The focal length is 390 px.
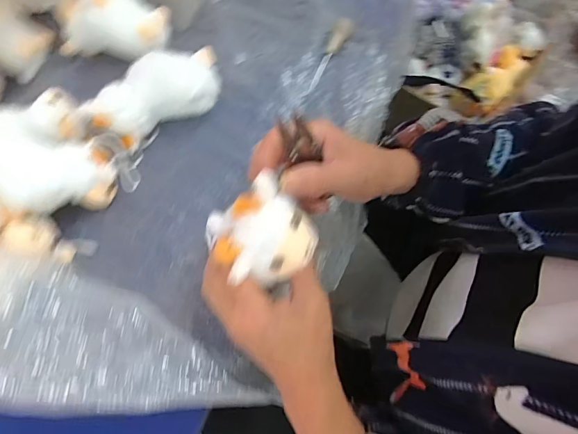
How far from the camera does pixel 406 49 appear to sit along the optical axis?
2.617ft

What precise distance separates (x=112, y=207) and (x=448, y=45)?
0.734 metres

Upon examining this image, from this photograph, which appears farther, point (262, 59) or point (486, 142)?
point (262, 59)

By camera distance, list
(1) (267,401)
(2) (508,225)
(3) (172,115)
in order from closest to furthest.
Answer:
(2) (508,225), (1) (267,401), (3) (172,115)

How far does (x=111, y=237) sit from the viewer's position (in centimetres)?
38.3

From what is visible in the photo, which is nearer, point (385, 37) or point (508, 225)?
point (508, 225)

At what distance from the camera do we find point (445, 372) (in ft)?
0.853

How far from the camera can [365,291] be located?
0.882 metres

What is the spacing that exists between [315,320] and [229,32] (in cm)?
36.4

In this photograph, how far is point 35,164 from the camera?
0.349m

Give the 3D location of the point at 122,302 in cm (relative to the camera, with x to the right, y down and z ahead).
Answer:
(-12.8, 6.6, 30.1)

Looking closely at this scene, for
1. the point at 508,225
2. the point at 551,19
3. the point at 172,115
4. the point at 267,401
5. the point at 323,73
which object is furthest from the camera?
the point at 551,19

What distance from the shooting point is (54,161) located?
1.164 ft

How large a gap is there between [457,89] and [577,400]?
70.6cm

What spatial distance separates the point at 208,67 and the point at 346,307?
62.5 centimetres

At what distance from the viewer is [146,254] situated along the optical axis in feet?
1.237

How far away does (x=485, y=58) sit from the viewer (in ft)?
2.549

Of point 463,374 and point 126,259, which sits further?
point 126,259

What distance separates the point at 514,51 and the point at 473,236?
69.3 centimetres

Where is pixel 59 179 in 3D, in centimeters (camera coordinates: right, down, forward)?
(-20.9, -3.5, 35.6)

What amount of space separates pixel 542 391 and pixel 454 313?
0.089m

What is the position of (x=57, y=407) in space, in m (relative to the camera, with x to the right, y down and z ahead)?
(-0.162, 0.133, 0.272)

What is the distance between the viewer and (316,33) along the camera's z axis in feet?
1.523
